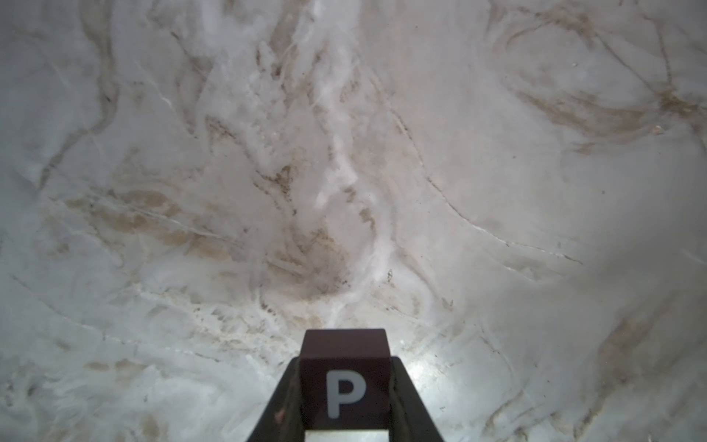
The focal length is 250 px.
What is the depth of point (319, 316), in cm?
12.8
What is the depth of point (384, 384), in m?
0.08
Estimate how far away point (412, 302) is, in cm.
13.1
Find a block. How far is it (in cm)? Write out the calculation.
Position in the image: (344, 356)
Edges: (300, 379), (389, 379)
Size in pixels = 389 - 300 = 89 px
Real size ≈ 2.9 cm
Distance from the camera = focal length × real size / size in pixels = 250 × 2.9 / 89 = 8.1 cm
